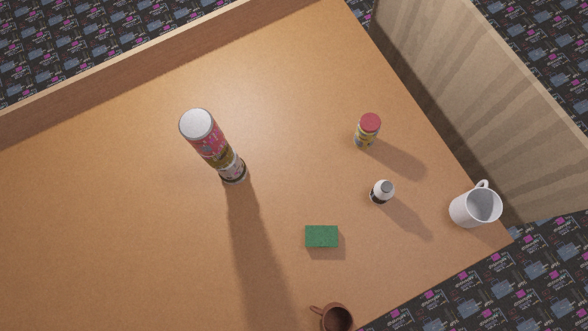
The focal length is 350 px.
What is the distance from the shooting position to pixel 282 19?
122.1cm

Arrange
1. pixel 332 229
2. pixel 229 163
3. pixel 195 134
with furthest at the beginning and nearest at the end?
pixel 332 229 > pixel 229 163 > pixel 195 134

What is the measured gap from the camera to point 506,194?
48.49 inches

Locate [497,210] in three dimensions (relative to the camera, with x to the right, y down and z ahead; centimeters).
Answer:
(52.0, 11.5, 90.3)

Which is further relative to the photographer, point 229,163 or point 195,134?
point 229,163

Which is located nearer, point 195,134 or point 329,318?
point 195,134

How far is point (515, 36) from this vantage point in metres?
2.06

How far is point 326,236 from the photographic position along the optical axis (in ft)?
3.16

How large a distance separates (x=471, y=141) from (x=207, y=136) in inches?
39.06

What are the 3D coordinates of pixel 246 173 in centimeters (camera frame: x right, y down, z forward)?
(-14.4, 2.2, 104.2)

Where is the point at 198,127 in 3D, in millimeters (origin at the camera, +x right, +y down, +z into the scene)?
(-196, -79, 714)

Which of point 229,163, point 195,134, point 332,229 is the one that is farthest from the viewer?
point 332,229

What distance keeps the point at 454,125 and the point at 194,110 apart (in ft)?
3.31

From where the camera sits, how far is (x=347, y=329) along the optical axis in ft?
2.85

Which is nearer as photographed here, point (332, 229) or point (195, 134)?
point (195, 134)

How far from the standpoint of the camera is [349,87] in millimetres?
1130

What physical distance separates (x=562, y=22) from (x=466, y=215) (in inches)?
74.03

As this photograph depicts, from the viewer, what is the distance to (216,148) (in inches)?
30.88

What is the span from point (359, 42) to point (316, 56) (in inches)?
6.06

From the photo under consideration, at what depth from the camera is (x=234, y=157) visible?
3.036ft

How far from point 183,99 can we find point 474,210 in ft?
3.12

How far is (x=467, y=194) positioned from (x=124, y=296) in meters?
0.97

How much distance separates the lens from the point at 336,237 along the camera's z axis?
0.96 metres
